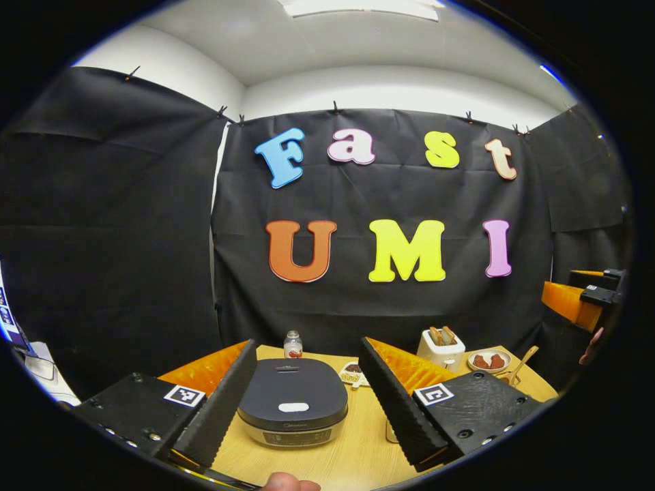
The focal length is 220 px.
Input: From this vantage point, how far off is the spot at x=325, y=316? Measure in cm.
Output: 88.9 centimeters
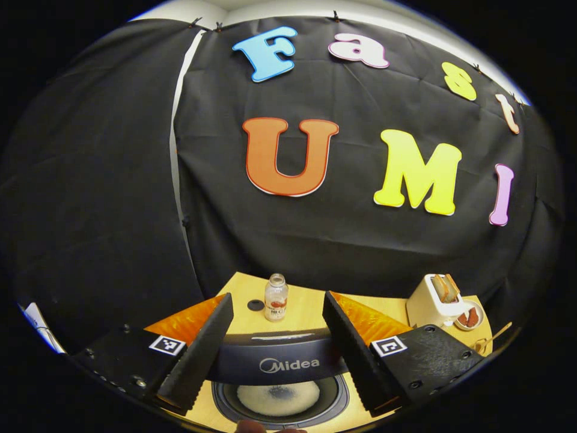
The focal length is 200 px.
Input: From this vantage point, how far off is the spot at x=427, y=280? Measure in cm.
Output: 44.7 centimeters
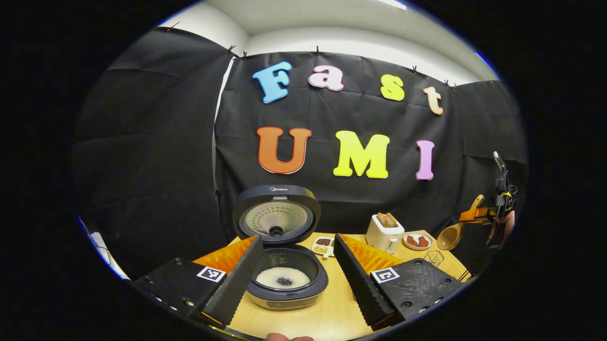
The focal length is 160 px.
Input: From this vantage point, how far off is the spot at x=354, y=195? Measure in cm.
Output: 85.2 centimeters
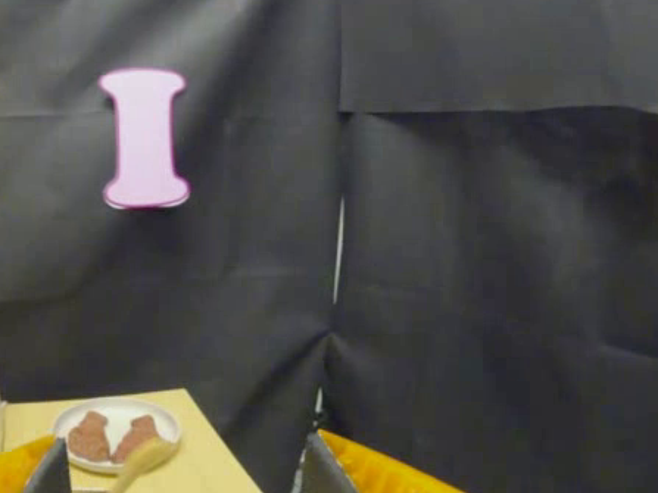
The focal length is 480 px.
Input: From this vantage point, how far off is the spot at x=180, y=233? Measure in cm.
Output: 95.2 centimeters
